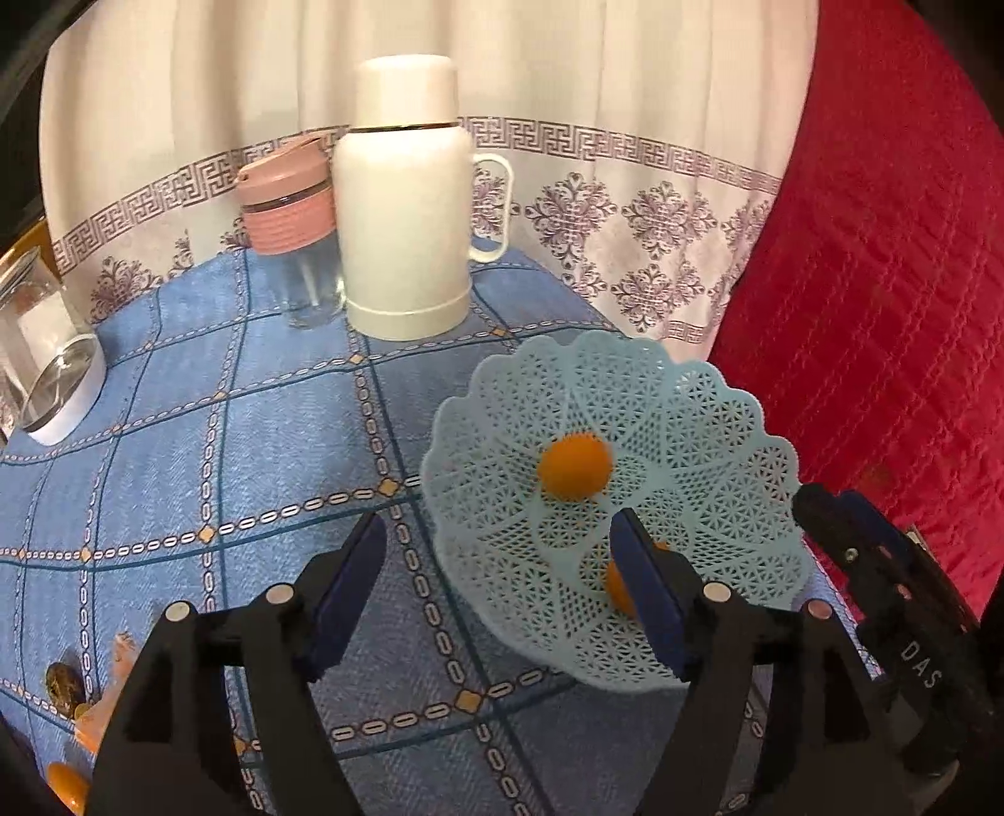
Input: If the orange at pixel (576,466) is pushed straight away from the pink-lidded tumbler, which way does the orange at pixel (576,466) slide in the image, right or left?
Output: right
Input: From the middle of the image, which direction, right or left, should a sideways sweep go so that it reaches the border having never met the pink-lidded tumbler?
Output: right
